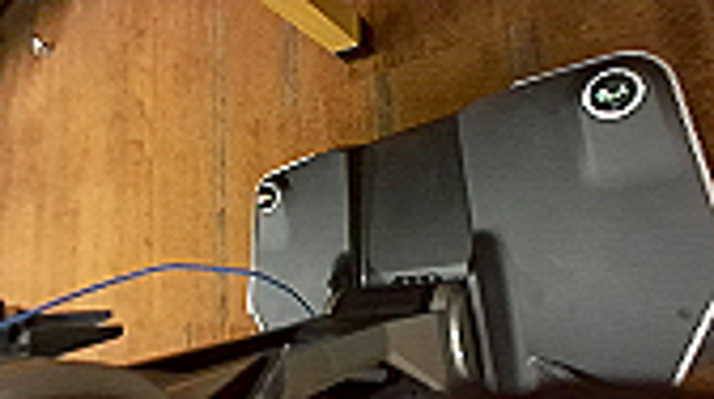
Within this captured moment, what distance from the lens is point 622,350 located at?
1.219 ft

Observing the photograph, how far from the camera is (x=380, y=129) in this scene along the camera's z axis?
0.90 metres

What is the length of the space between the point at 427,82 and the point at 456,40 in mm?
105

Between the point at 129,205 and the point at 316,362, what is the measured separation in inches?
61.68

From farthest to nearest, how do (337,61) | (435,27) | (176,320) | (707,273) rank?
(176,320) > (337,61) > (435,27) > (707,273)

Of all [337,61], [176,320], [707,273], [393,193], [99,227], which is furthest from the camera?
[99,227]

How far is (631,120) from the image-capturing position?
0.40 meters

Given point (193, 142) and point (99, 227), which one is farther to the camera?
point (99, 227)

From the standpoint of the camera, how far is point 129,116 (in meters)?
1.63

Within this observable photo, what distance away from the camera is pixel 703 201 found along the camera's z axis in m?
0.36

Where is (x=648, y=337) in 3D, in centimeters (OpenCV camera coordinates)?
(27.7, 13.1, 36.3)

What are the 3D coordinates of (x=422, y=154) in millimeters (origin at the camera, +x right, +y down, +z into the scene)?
(102, -68, 583)

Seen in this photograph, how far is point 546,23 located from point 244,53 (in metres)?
0.89

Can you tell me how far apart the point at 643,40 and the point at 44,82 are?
2.79m

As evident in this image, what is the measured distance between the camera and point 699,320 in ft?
1.13

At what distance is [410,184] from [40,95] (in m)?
2.60

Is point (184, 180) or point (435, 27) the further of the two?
point (184, 180)

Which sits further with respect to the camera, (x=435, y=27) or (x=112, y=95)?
(x=112, y=95)

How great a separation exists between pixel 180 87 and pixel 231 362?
4.647ft

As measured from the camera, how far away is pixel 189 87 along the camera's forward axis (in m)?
1.39

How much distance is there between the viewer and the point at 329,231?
606mm

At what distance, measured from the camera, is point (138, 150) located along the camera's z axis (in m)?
1.56

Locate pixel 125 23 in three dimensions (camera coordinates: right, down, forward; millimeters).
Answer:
(-1040, -799, 1731)
